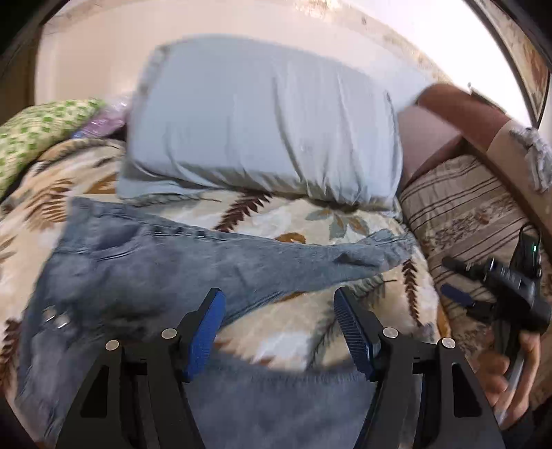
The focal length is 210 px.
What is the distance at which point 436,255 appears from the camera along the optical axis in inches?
16.54

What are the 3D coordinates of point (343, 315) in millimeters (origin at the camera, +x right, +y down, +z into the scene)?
(33, 41, 98)

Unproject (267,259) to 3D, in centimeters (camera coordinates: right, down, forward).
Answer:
(-1.2, 2.8, 23.8)

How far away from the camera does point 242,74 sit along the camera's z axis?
0.276 m

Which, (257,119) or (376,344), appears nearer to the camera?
(376,344)

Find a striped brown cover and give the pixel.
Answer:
(462, 211)

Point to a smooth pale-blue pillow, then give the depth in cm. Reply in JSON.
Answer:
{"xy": [262, 121], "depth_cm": 29.9}

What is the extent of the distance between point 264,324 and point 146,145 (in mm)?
294

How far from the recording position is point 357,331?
0.078 m

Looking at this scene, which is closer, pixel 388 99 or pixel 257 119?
pixel 257 119

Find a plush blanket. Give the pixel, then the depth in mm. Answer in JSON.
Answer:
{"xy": [311, 221], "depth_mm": 352}

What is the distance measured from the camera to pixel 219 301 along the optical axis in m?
0.106

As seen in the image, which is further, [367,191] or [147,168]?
[367,191]

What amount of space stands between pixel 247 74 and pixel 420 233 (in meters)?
0.538

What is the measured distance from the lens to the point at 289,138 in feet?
1.035

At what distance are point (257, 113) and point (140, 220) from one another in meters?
0.231

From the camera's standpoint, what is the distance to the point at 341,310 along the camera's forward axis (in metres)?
0.102

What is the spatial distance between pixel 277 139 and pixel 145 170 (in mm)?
213

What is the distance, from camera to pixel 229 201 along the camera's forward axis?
32.9cm

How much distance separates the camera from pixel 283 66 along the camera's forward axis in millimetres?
292

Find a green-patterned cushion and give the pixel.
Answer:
(41, 131)
